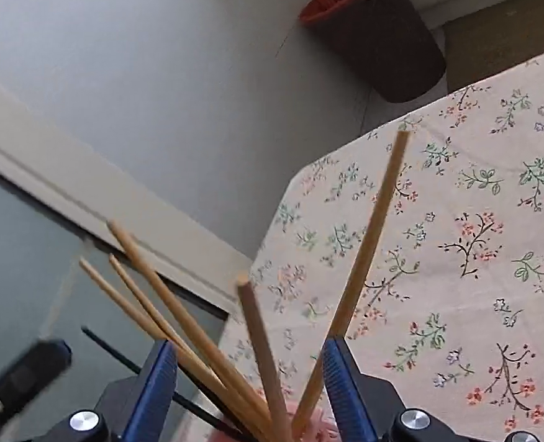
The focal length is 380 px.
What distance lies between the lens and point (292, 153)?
77.3cm

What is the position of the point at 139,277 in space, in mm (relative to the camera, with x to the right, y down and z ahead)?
(-150, 62, 413)

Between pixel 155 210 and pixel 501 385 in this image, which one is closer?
pixel 501 385

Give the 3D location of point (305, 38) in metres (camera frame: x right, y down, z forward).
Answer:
(0.088, -0.456, 0.879)

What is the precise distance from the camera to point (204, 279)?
0.452m

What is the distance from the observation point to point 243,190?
0.673 meters

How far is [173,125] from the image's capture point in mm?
599

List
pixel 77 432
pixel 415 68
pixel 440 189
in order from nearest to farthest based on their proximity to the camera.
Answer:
pixel 77 432, pixel 440 189, pixel 415 68

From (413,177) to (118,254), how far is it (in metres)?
0.314

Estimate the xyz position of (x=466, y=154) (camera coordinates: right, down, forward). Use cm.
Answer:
(17.4, -6.2, 30.8)

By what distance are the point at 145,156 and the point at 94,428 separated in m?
0.533

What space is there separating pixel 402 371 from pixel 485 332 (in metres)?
0.067

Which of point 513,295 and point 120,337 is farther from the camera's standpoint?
point 120,337

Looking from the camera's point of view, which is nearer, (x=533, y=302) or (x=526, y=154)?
(x=533, y=302)

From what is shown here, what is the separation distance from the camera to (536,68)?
0.276 meters

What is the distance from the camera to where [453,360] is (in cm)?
22.6

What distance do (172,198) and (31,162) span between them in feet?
0.851

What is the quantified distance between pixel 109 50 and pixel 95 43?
2.8cm

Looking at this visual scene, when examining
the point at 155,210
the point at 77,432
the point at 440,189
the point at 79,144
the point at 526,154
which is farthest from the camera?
the point at 155,210

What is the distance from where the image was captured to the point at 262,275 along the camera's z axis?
17.43 inches

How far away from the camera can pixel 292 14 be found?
34.16 inches

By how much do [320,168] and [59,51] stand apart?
0.427 m

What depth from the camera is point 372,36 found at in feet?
2.464
